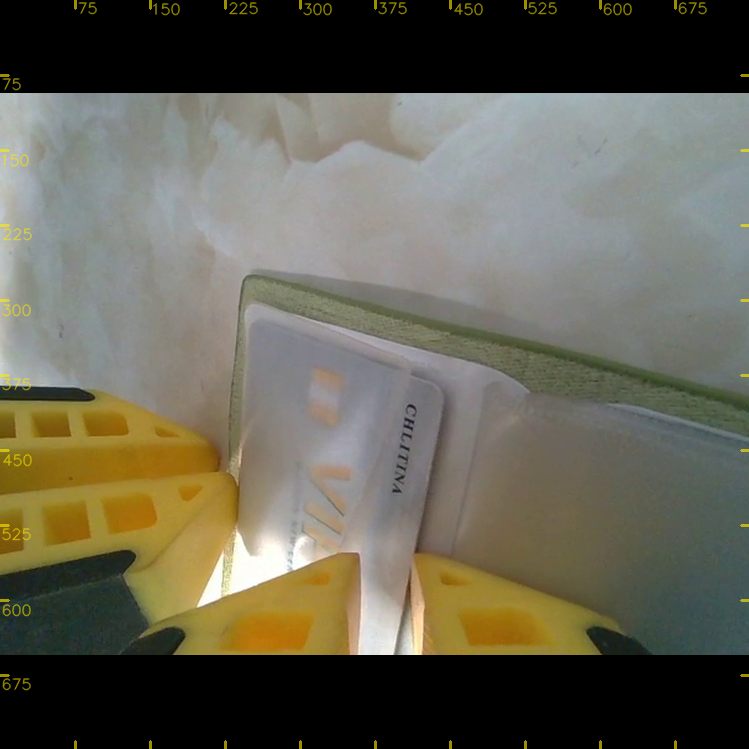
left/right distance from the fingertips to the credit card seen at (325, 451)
left 14 mm
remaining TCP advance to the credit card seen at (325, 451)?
21 mm
